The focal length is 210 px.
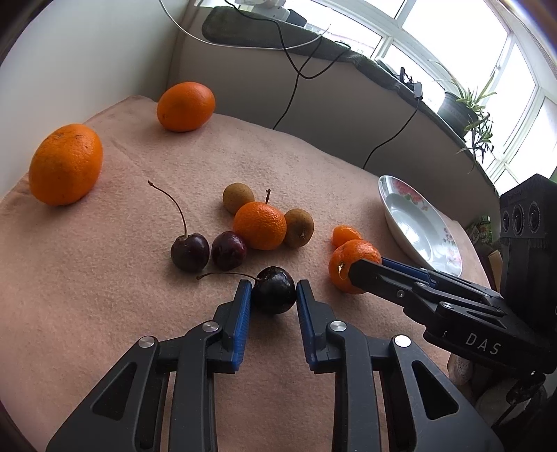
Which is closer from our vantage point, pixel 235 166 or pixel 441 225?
pixel 235 166

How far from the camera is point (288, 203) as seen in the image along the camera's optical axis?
201 mm

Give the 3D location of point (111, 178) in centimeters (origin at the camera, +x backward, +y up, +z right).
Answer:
(-14.2, 4.6, -14.1)

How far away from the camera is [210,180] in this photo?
0.184 m

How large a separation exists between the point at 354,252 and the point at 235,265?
8.0 centimetres

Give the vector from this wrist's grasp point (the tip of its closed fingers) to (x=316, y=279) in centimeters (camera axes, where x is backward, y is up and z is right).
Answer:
(-2.6, -0.2, 3.2)

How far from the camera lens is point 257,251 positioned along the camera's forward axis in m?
0.154

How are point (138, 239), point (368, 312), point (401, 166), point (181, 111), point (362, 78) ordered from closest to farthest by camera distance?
point (138, 239)
point (368, 312)
point (181, 111)
point (362, 78)
point (401, 166)

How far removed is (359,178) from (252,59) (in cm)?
30.5

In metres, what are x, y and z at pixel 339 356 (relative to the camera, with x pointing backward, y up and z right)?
(-0.065, -0.045, 0.024)

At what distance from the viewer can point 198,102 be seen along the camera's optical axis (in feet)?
0.654

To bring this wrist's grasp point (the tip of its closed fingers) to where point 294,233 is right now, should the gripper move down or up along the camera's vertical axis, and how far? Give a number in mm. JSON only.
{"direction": "up", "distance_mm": 33}

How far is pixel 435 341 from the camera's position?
6.4 cm

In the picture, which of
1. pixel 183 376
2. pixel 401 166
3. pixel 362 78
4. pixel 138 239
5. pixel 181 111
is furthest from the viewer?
pixel 401 166

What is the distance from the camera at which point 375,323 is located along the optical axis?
0.145 m

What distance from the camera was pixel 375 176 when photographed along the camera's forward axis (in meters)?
0.351

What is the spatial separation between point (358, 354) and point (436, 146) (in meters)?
0.612

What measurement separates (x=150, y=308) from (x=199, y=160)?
0.149 m

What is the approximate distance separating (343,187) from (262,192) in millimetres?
121

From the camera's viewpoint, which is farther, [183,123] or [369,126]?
[369,126]

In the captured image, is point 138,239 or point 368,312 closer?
point 138,239

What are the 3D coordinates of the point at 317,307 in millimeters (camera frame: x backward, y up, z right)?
(-93, -35, 20)

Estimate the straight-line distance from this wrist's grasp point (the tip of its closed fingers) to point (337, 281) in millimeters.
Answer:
49

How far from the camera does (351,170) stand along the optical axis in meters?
0.312

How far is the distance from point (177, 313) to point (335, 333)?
83 mm

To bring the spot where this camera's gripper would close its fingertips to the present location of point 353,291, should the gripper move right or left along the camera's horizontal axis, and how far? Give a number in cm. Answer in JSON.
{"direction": "right", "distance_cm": 5.8}

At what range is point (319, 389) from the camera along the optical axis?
3.95 inches
